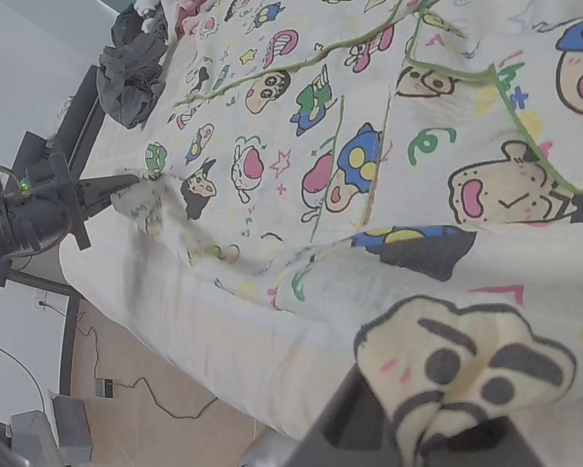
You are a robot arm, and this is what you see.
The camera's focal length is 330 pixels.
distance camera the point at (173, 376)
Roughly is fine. 1.18 m.
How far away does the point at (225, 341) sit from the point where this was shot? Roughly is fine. 0.25 m.
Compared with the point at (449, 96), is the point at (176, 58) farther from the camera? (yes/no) Yes.
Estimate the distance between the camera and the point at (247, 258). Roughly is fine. 0.24 m.
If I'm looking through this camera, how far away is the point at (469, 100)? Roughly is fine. 0.12 m.
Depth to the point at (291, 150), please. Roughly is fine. 0.23 m.
